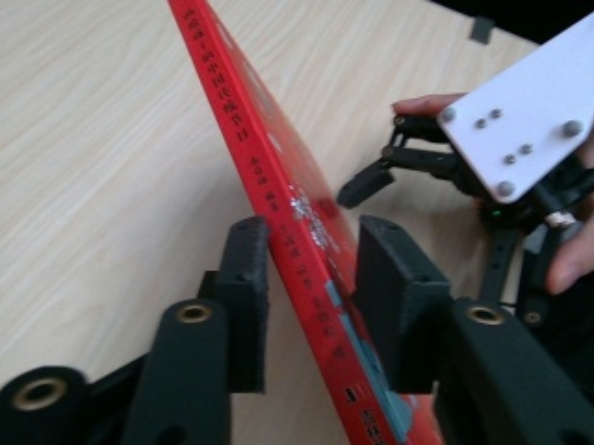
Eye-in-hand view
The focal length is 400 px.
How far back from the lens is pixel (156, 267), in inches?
Around 9.9 inches.
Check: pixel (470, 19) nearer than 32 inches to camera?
Yes
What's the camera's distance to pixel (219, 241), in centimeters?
Estimated at 26.8 centimeters.
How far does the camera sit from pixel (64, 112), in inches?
11.8 inches.
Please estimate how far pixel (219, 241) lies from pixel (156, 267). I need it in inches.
I get 1.7 inches.
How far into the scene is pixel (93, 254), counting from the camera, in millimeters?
Its depth is about 248 millimeters.
